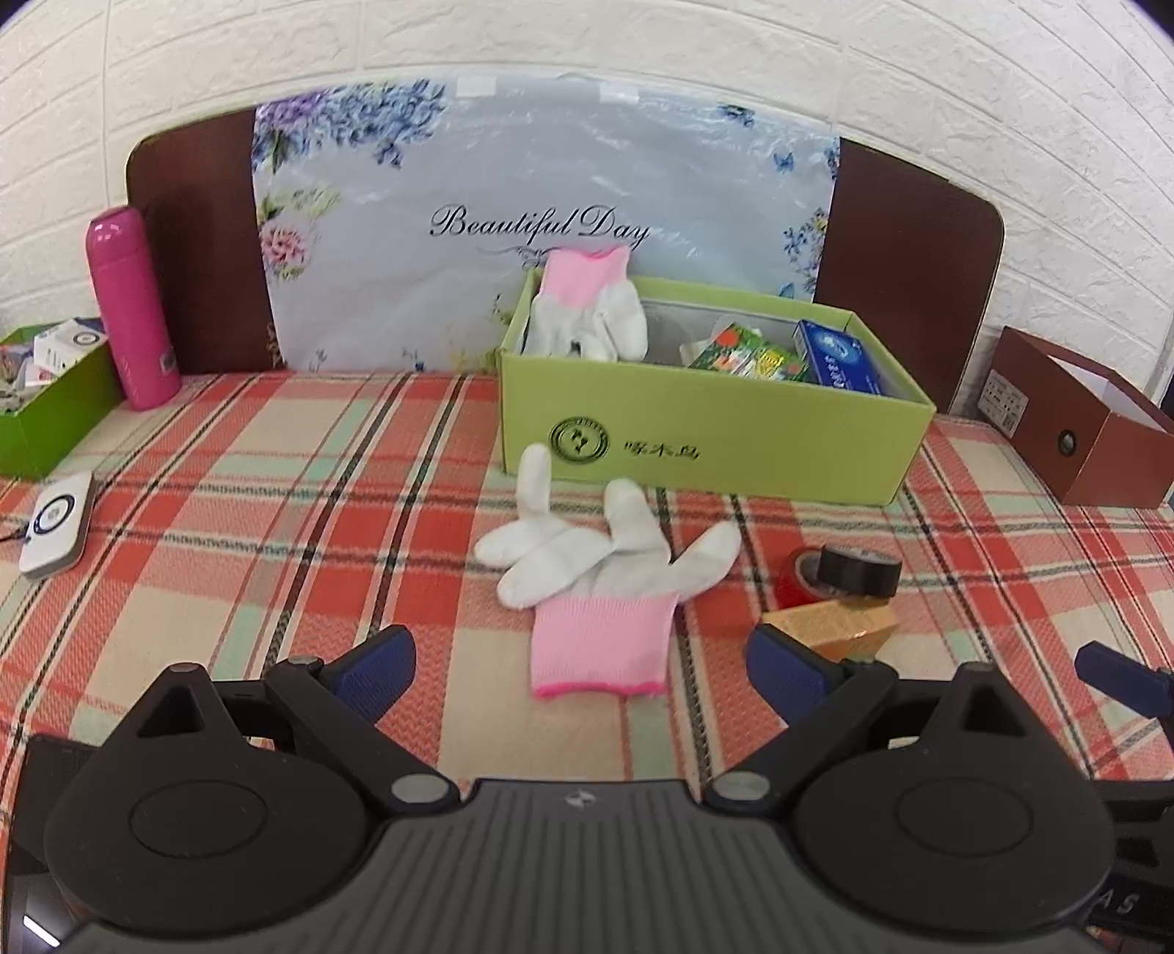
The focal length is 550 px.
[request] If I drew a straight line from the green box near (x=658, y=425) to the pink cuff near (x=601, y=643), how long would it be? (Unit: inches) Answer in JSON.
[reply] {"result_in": 5.4}
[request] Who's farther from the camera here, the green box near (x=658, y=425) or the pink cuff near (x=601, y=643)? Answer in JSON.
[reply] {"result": "green box"}
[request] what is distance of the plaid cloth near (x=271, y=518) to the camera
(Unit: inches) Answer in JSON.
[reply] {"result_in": 11.9}
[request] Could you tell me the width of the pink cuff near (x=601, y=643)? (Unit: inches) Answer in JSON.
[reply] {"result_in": 2.5}
